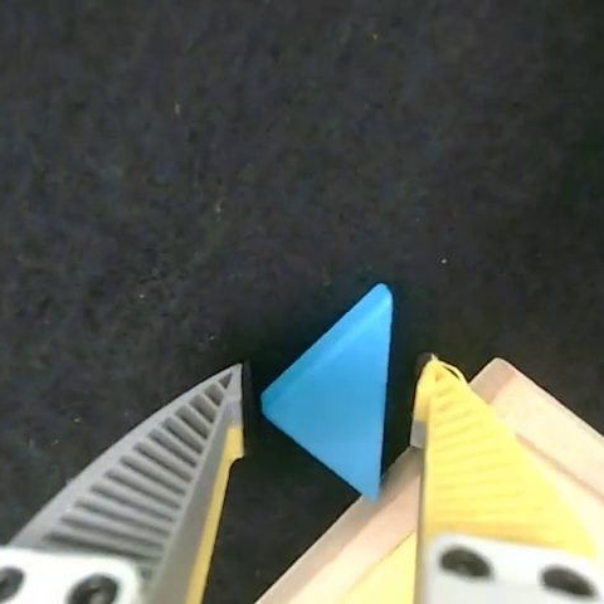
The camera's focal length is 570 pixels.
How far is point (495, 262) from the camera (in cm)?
10.7
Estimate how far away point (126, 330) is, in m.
0.11
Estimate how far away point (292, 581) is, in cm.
13.1
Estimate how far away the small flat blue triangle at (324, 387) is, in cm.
11.1
